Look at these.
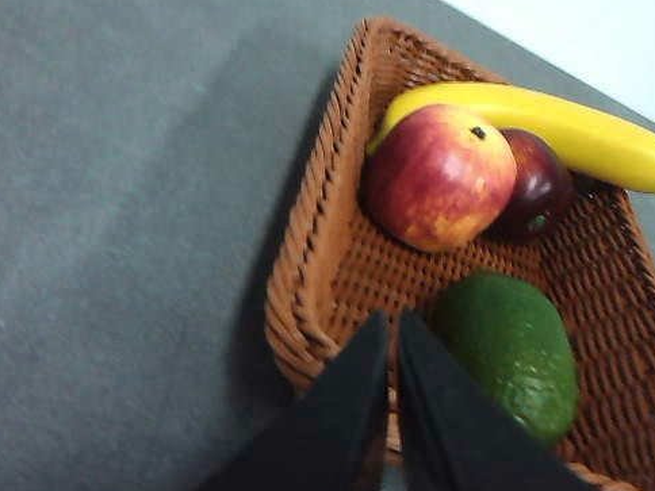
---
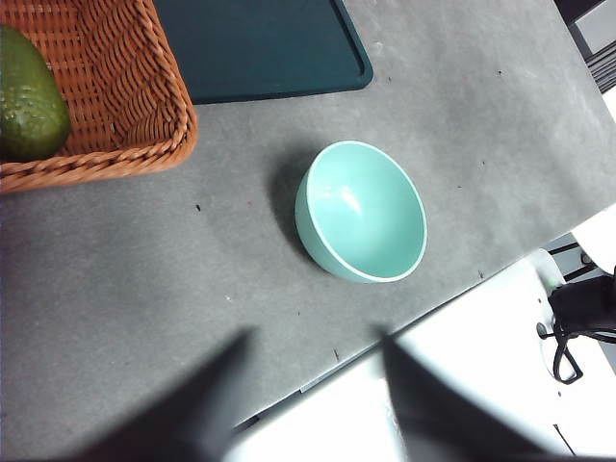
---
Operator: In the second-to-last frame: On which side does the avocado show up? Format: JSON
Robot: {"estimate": "right"}
